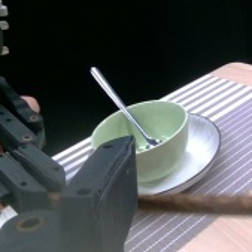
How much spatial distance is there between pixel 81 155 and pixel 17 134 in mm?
333

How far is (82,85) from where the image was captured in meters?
1.422

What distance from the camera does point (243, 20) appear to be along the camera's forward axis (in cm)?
155.0

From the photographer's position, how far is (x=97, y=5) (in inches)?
53.63

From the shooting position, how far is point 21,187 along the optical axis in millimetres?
162

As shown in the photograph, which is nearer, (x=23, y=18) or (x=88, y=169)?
(x=88, y=169)

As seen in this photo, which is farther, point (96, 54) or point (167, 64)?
point (167, 64)

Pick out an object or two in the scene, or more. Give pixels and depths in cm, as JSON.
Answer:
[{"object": "spoon", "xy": [143, 134], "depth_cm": 44.1}]

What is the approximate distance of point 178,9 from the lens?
1.583 m

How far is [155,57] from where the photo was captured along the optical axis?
5.199ft

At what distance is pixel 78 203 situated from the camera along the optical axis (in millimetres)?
72

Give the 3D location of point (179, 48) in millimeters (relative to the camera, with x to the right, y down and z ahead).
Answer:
(277, -398, 1656)

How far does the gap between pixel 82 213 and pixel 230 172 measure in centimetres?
34.3

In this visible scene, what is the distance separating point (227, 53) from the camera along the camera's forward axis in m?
1.773

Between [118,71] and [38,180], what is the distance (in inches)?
52.97

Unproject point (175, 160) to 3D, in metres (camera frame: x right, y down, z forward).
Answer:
(0.059, 0.041, 0.381)

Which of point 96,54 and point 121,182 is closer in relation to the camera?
point 121,182

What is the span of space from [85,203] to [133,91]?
1.505 metres
